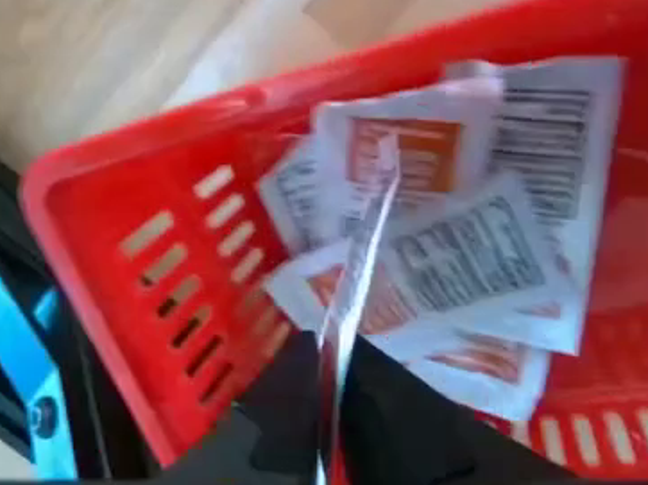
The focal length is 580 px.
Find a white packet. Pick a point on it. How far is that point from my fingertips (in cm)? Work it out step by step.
Where the fingertips would meet: pixel (332, 363), depth ≈ 11.0 cm
White packet: pixel (439, 115), depth ≈ 11.1 cm
Forward = object depth - fingertip depth = 11.1 - 11.0 = 0.1 cm
Right of the fingertips ≈ 2.1 cm
Down from the fingertips ≈ -4.7 cm
Total distance = sqrt(forward^2 + right^2 + down^2) = sqrt(0.1^2 + 2.1^2 + (-4.7)^2) = 5.1 cm
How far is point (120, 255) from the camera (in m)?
0.103
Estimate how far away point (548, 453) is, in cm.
13.8
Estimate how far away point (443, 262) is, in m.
0.123
